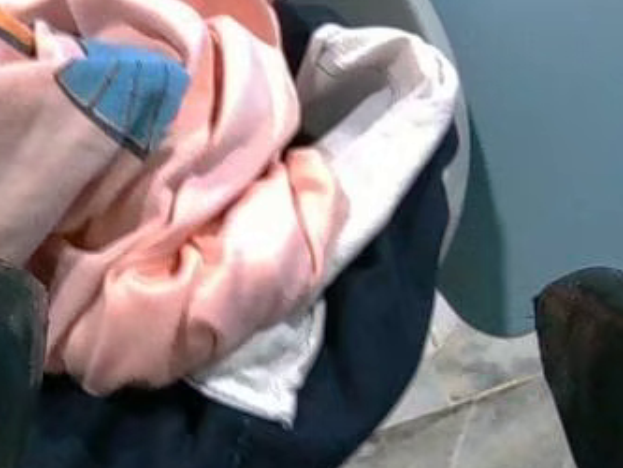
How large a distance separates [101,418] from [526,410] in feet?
2.892

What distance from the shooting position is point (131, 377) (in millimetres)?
191

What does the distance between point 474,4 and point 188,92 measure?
199 mm

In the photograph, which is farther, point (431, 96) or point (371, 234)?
point (431, 96)

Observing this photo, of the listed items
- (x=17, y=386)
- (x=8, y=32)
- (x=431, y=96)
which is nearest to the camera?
(x=17, y=386)

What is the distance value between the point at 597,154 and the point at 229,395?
222mm

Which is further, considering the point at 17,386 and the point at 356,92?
the point at 356,92

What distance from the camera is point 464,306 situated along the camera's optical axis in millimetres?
423

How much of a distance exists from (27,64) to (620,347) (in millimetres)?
146

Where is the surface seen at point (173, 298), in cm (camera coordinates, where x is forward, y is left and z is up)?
(19.4, 3.6, -1.7)

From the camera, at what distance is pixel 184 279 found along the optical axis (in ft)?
0.648

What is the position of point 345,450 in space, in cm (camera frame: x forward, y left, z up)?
(21.6, -0.9, -6.2)

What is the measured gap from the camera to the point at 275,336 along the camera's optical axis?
0.215m

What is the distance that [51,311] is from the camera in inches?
7.39

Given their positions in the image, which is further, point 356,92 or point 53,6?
point 356,92

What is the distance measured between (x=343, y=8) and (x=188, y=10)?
0.525 ft

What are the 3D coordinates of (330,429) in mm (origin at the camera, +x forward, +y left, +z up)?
(214, -5, -56)

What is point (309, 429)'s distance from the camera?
211mm

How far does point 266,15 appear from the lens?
0.911 feet

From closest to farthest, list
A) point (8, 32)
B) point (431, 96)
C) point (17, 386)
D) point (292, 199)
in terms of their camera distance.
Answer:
1. point (17, 386)
2. point (8, 32)
3. point (292, 199)
4. point (431, 96)

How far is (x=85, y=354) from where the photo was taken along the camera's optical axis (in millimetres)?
187

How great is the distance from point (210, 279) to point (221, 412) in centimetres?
3.6

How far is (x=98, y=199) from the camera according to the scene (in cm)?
19.0
